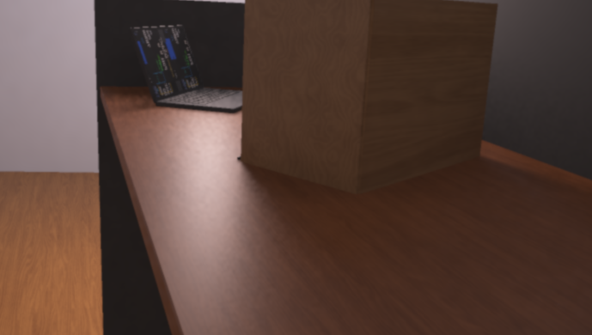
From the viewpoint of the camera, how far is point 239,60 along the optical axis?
1999mm

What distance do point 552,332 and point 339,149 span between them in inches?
18.07

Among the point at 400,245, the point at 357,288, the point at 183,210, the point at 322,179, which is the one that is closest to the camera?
the point at 357,288

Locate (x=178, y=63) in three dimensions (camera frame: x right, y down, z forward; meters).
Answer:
(-0.321, -0.282, 1.765)

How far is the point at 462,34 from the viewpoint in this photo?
1086 mm

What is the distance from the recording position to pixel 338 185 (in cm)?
96.9

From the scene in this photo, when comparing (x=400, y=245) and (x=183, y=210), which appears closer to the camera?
(x=400, y=245)

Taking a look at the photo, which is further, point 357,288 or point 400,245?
point 400,245

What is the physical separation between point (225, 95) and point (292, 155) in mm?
768

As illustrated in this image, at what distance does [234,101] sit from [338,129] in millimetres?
751

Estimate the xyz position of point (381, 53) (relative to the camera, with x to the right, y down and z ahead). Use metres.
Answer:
(0.122, -0.163, 0.916)

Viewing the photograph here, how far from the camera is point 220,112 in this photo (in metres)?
1.565

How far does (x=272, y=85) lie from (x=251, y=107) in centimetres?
6.3

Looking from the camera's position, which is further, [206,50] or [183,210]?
[206,50]

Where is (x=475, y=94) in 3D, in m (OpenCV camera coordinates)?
(0.329, -0.133, 1.167)

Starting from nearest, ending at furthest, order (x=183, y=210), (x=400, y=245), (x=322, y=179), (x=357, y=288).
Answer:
(x=357, y=288) → (x=400, y=245) → (x=183, y=210) → (x=322, y=179)

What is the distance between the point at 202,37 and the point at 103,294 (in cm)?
85.9

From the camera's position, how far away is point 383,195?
948mm

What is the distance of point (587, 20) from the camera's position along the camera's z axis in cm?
139.8

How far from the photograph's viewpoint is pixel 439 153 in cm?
110.8

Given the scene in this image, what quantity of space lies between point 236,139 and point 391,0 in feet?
1.577

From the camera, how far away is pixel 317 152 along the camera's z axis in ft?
3.234

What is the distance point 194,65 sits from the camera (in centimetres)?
186.2
